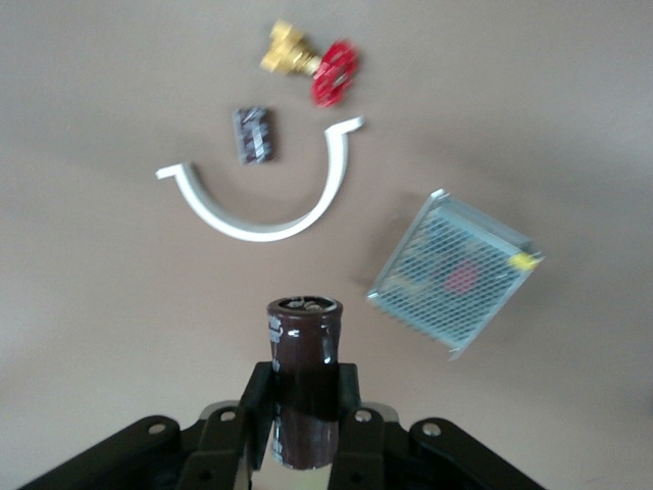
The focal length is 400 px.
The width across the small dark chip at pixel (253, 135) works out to 3 centimeters.
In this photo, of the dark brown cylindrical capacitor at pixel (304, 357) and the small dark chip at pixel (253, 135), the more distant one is the small dark chip.
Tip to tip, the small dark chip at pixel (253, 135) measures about 5 centimeters.
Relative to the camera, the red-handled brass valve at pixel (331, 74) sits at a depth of 30 centimeters.
